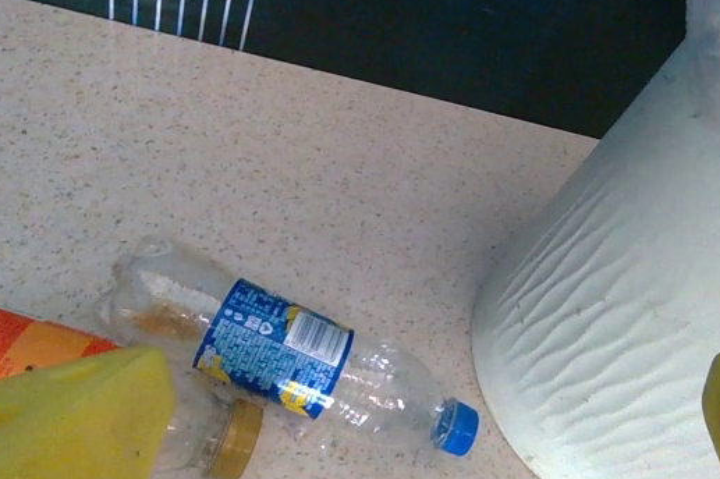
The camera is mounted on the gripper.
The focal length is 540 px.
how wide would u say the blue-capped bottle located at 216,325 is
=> 5.3 centimeters
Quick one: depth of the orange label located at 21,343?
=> 24.9 centimeters
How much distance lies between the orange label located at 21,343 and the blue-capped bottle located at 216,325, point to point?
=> 8.6 centimeters
